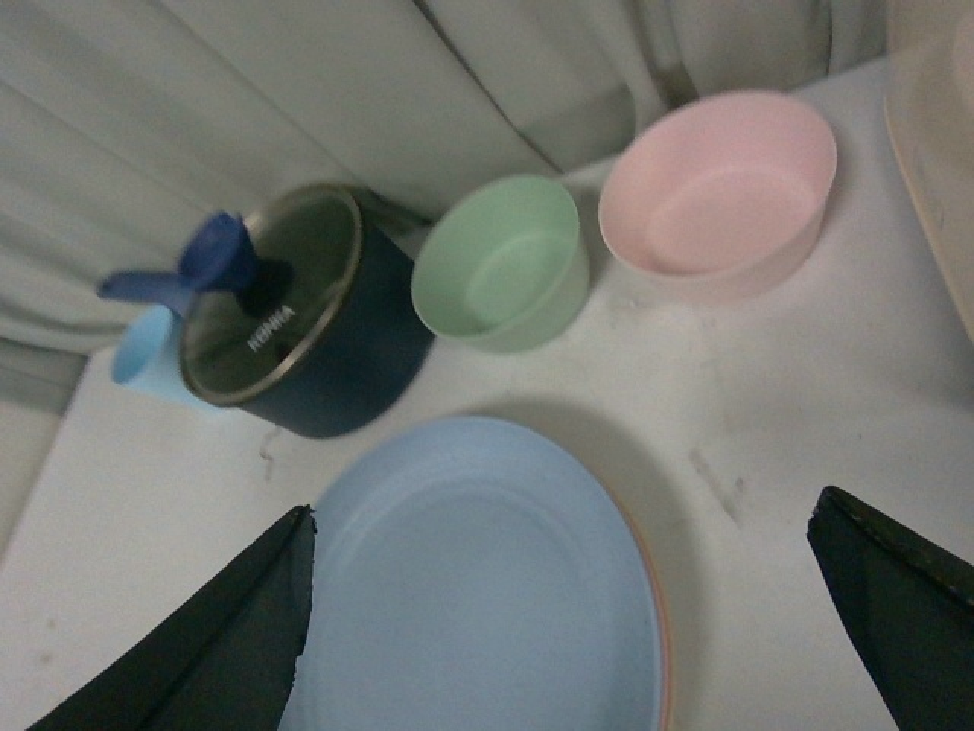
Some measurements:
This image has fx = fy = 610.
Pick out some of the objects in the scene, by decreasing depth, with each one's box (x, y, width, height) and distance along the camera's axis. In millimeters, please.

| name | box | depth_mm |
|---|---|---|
| light blue cup | [111, 305, 108, 106] | 527 |
| green cup | [412, 175, 177, 178] | 414 |
| gray curtain | [0, 0, 884, 353] | 383 |
| dark blue pot | [181, 186, 251, 251] | 360 |
| pink bowl | [598, 91, 239, 212] | 350 |
| light blue plate | [280, 417, 387, 314] | 329 |

